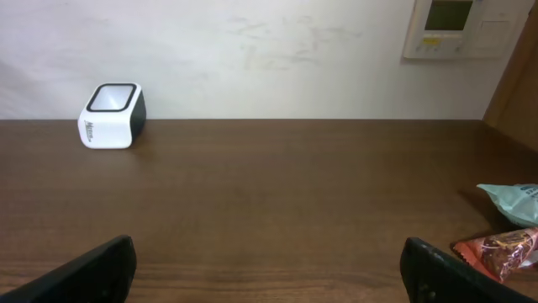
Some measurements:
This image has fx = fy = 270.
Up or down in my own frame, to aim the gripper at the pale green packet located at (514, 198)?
Down
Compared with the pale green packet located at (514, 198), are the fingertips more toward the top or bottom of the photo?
Bottom
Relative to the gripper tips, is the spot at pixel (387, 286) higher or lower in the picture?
Lower
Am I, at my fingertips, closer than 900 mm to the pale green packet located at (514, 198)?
Yes
